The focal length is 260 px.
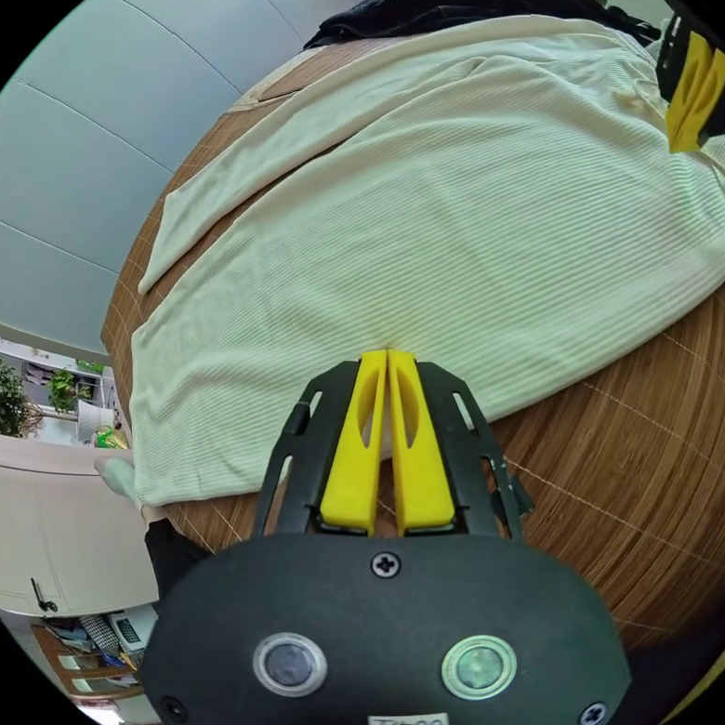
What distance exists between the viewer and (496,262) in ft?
0.586

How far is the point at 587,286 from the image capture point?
14.6 centimetres

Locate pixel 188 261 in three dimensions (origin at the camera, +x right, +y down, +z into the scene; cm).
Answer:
(-33.3, -18.7, 41.6)

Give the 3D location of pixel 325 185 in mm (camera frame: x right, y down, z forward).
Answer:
(-46, -201, 259)

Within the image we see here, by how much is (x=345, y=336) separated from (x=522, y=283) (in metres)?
0.152

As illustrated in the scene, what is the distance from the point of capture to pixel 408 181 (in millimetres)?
219

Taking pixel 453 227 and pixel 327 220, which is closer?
pixel 453 227

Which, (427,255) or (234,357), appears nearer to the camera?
(427,255)

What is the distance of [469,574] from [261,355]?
0.267 meters

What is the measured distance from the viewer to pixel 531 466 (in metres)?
0.156

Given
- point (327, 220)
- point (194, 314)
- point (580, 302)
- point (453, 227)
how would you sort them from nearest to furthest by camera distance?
point (580, 302)
point (453, 227)
point (327, 220)
point (194, 314)

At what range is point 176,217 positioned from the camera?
50.8cm

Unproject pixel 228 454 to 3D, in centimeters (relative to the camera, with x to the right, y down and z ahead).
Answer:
(-15.2, 10.2, 26.5)

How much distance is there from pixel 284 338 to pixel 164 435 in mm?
282

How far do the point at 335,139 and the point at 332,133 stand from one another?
0.023 m

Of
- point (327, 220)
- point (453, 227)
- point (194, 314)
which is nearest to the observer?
point (453, 227)

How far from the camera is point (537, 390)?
0.149 meters

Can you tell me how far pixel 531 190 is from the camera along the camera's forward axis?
0.556 ft

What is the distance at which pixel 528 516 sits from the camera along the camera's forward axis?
14.9cm

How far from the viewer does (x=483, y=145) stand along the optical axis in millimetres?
188

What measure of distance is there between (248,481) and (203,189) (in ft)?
2.032

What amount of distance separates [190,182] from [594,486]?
37.89 inches

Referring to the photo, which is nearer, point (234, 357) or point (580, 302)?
point (580, 302)
